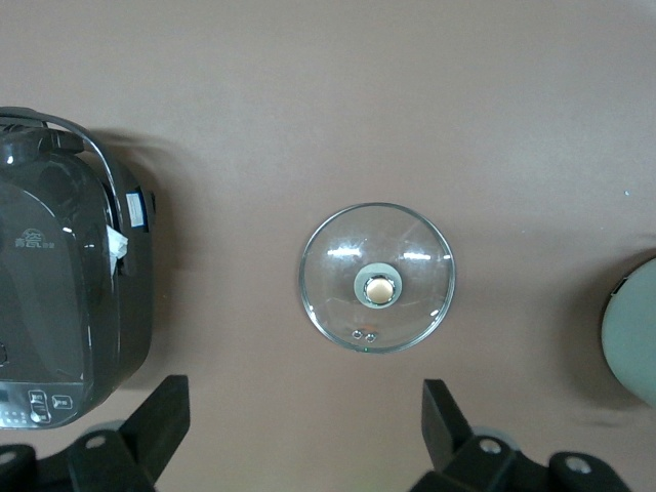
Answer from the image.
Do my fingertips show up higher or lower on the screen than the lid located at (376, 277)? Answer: In the picture, the fingertips appear lower than the lid located at (376, 277).
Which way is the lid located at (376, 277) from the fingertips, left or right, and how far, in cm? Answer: Best guess: 7.4 cm to the right.
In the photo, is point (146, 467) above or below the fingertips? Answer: Point (146, 467) appears below the fingertips in the photo.
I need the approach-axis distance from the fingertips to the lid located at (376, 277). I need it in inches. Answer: Roughly 15.9 in.
